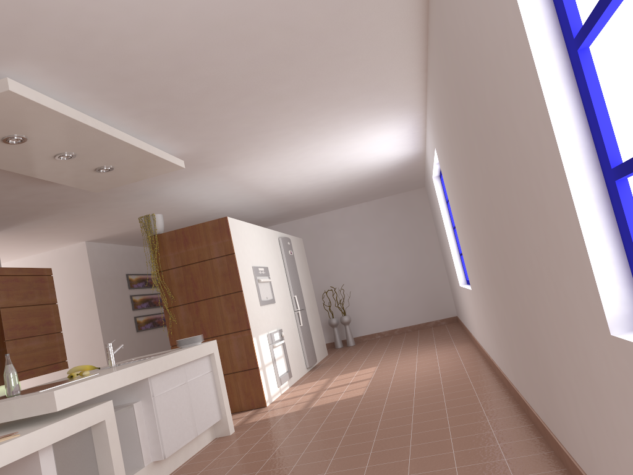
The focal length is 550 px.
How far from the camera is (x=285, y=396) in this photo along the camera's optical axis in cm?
592

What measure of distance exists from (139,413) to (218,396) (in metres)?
1.11

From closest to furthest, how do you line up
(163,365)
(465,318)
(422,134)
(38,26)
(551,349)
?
1. (551,349)
2. (38,26)
3. (163,365)
4. (422,134)
5. (465,318)

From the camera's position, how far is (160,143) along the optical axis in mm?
4574

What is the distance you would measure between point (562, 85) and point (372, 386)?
4.38 meters

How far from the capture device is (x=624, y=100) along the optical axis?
4.53 feet

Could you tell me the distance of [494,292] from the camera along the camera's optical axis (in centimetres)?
348

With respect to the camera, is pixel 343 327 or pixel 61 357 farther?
pixel 343 327

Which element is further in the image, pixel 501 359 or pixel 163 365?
pixel 501 359

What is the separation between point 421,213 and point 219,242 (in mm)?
5216

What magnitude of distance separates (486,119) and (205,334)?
4.18 m

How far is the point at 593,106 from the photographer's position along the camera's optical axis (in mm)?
1345

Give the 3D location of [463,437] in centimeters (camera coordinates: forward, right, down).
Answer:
(313, 84, 114)

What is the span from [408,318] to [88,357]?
17.6ft

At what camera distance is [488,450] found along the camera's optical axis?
9.29ft

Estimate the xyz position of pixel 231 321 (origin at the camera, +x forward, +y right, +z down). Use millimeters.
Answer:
(5682, -881, 875)

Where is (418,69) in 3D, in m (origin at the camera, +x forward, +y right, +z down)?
(4.23, 0.79, -1.30)

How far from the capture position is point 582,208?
1385 millimetres

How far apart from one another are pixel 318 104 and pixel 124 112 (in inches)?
60.5

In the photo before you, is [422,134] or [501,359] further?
[422,134]

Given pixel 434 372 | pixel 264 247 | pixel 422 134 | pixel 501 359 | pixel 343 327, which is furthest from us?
pixel 343 327

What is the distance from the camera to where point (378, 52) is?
3755 mm

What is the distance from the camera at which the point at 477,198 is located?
321 centimetres
